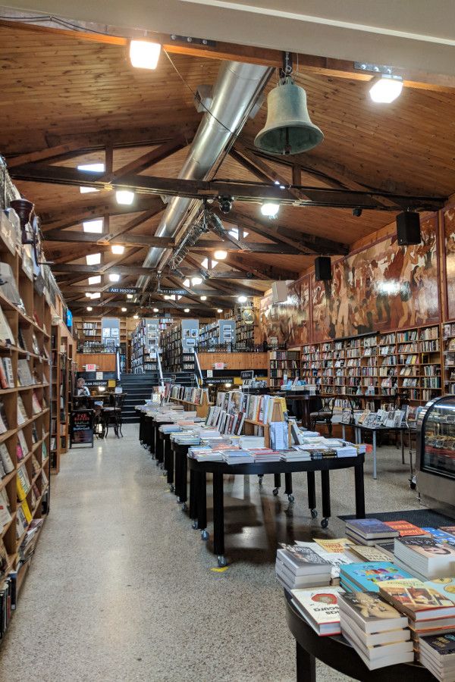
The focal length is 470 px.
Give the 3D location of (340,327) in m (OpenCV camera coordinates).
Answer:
(3.08, -0.36, 12.66)

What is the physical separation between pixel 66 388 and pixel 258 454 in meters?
5.89

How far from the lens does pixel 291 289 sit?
53.9 feet

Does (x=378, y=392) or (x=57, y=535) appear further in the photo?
(x=378, y=392)

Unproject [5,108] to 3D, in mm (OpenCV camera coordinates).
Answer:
(-3029, -3174, 6359)

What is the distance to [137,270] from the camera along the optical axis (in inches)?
579

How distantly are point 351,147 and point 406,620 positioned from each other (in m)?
8.13

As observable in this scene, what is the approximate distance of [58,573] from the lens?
10.9 ft

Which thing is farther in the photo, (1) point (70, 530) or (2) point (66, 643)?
(1) point (70, 530)

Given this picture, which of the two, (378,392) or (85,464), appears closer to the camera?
(85,464)

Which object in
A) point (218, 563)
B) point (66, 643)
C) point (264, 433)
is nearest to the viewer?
point (66, 643)

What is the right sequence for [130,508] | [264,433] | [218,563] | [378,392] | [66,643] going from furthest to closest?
[378,392]
[130,508]
[264,433]
[218,563]
[66,643]

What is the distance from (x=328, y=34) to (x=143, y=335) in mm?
21260

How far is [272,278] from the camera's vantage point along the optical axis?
53.6 ft

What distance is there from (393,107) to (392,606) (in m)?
7.07

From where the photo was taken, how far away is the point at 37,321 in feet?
14.1

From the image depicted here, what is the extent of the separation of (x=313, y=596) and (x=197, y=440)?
9.98 feet

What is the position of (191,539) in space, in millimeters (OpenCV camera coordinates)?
(-304, 1680, 3930)

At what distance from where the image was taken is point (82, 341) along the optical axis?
88.5 ft

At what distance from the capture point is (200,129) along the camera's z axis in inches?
271

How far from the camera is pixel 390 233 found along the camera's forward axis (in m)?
10.5

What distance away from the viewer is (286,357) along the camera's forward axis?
15789 millimetres

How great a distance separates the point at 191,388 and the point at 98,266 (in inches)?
302
